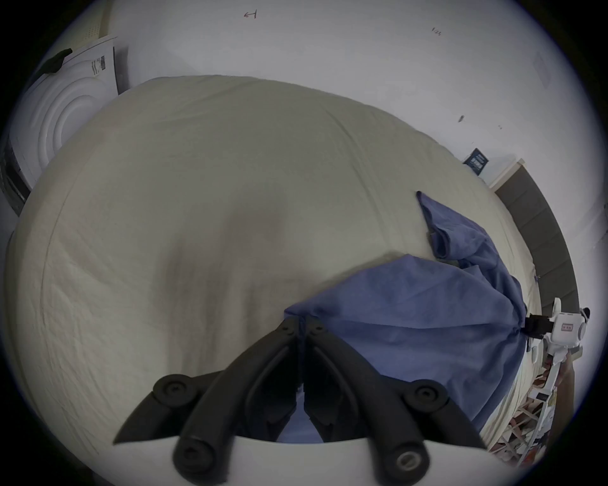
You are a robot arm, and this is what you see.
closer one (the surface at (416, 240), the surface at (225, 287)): surface at (225, 287)
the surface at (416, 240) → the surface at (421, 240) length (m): 0.012
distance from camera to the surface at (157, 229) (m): 0.129
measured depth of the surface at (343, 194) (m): 0.204
